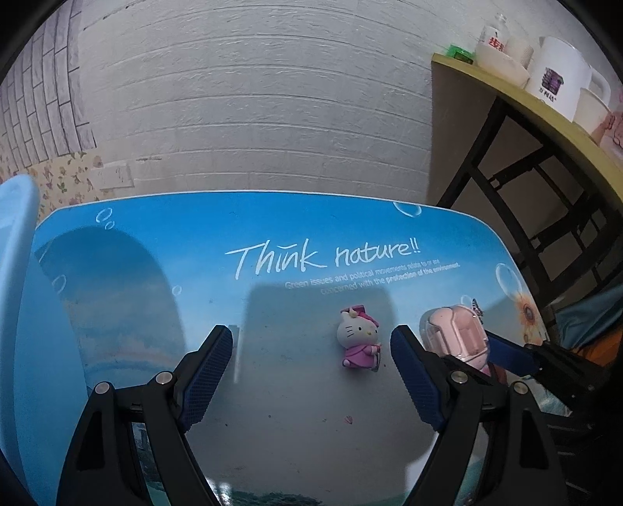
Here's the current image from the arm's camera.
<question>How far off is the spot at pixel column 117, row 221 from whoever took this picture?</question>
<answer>0.159 m.</answer>
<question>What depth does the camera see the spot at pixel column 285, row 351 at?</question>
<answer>0.124 m.</answer>
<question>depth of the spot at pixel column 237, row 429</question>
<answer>0.094 m.</answer>
